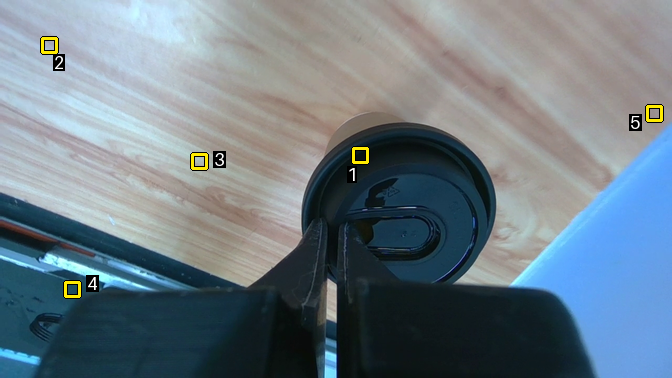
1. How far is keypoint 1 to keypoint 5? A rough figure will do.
29 centimeters.
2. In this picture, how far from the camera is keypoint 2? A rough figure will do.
21 centimeters.
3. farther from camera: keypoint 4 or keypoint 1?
Keypoint 4.
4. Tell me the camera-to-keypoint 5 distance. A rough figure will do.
28 centimeters.
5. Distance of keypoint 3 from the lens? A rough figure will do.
26 centimeters.
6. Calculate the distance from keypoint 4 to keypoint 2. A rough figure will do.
20 centimeters.
